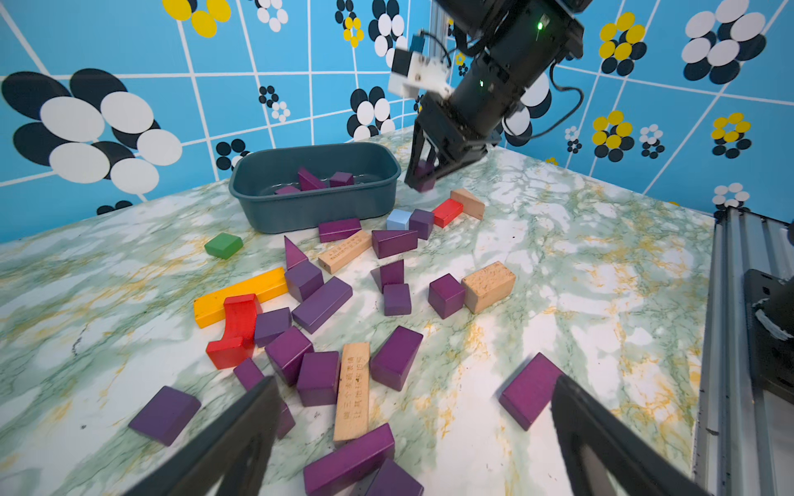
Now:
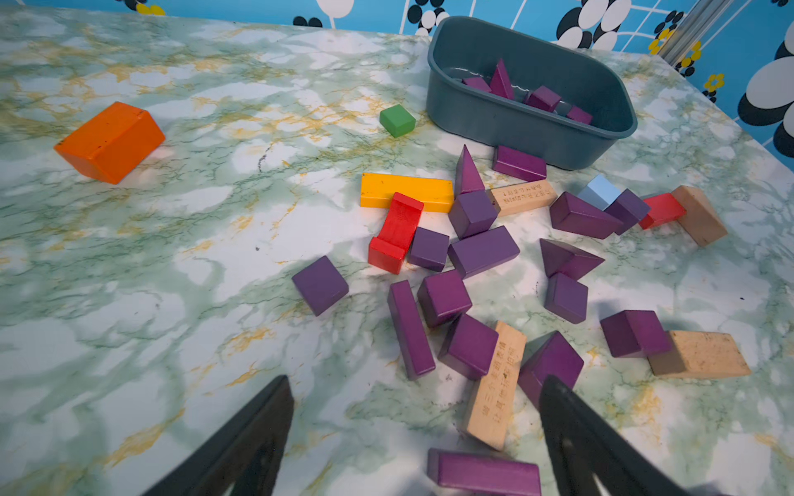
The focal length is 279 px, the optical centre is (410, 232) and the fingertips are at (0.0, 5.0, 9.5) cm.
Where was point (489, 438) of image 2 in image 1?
[353, 433]
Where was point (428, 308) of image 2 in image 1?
[281, 372]
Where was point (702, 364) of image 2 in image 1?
[485, 287]
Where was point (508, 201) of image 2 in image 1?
[334, 257]
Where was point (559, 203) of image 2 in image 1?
[374, 240]
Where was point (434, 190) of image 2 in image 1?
[268, 280]
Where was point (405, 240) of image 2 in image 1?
[247, 330]
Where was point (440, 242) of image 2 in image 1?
[282, 315]
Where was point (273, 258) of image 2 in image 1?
[105, 425]
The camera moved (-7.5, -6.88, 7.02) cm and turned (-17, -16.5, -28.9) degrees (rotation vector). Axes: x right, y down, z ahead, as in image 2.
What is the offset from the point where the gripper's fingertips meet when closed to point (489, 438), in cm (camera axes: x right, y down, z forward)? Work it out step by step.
Match in image 1: (353, 433)
Lens distortion: small
Without the rotation = (353, 433) rotated by (17, 16.5, 28.9) degrees = (378, 299)
Shift in y = 299 - 438 = -139 px
Pixels from centre = 299 - 232 = 67 px
Depth = (focal length * move down - pixels from centre * move ahead) / shift = (279 * (-6.88) - 67 * 7.02) / (-139) = (-1919.52 - 470.34) / (-139) = -2389.86 / (-139) = 17.2 cm
Right of the camera ≈ 4.9 cm
Down from the camera ≈ 12.0 cm
Offset = (right, down, depth) - fingertips = (4.9, 12.0, 17.2) - (0.0, 5.0, 9.5) = (4.9, 7.0, 7.7) cm
Would closing now pinch that exact spot? no
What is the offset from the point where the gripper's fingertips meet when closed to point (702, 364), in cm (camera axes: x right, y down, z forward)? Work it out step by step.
Match in image 1: (485, 287)
Lens distortion: small
Without the rotation = (485, 287) rotated by (17, 16.5, 28.9) degrees = (554, 261)
Shift in x = 554 - 702 = -148 px
Pixels from centre = 554 - 410 = 144 px
Depth = (focal length * move right - pixels from centre * move ahead) / shift = (279 * (-7.5) - 144 * 7.02) / (-148) = (-2092.5 - 1010.88) / (-148) = -3103.38 / (-148) = 21.0 cm
Right of the camera ≈ 22.0 cm
Down from the camera ≈ 9.4 cm
Offset = (right, down, depth) - fingertips = (22.0, 9.4, 21.0) - (0.0, 5.0, 9.5) = (22.0, 4.4, 11.5) cm
Would closing now pinch that exact spot? no
